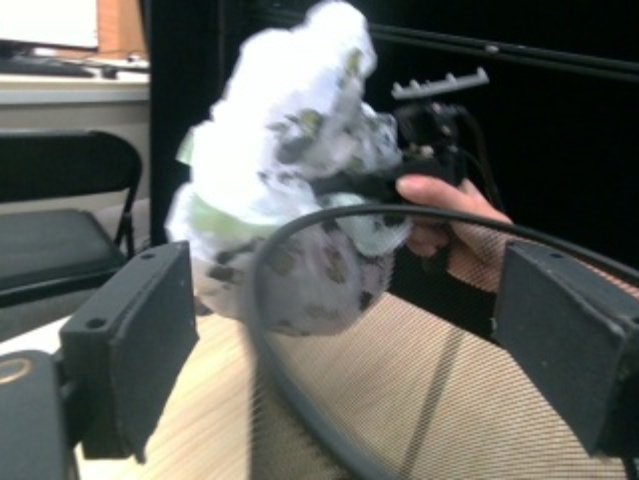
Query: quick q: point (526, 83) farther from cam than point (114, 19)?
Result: no
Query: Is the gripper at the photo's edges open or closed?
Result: The gripper is open, with its jaws wide apart.
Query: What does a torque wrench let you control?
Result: It lets you control how tightly a bolt or nut is turned.
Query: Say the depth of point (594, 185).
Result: Roughly 108.3 cm.
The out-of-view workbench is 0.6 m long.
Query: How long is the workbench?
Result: 0.6 m
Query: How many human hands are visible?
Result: One hand.
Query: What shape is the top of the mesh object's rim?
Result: The top of its rim is curved.
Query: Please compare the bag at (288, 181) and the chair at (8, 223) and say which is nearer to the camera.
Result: The bag is closer.
